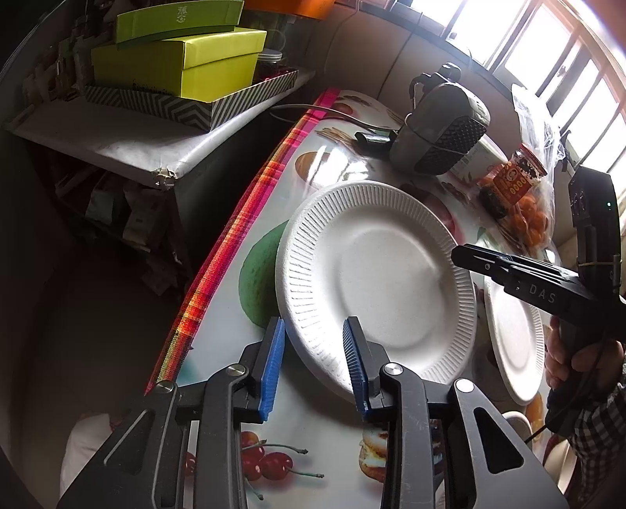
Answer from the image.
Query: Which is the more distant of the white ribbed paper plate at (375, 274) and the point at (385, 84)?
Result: the point at (385, 84)
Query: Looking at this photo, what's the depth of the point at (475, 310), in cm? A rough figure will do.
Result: 17 cm
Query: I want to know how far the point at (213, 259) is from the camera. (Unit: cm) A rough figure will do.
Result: 15 cm
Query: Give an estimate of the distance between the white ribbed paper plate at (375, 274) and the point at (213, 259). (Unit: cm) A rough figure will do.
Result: 11 cm
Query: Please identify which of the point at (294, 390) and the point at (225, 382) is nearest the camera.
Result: the point at (225, 382)
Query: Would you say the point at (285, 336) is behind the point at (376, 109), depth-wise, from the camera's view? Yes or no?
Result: no
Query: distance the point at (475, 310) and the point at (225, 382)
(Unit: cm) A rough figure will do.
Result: 20 cm
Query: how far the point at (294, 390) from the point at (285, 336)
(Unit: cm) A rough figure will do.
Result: 3 cm
